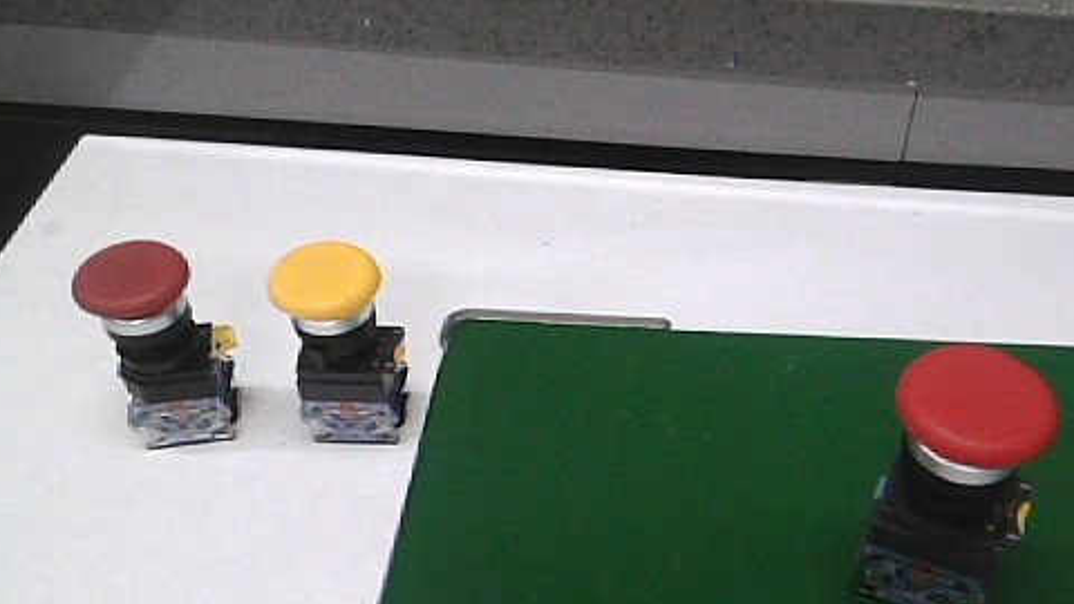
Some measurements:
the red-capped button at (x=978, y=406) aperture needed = 38 mm
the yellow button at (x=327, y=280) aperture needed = 37 mm
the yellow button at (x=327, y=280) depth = 383 mm
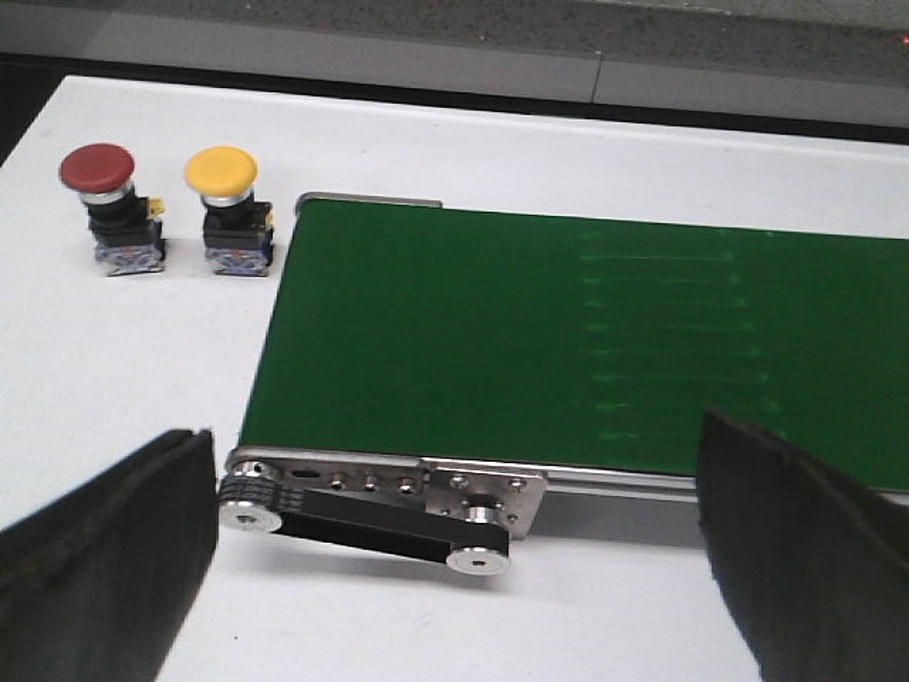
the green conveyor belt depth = 329 mm
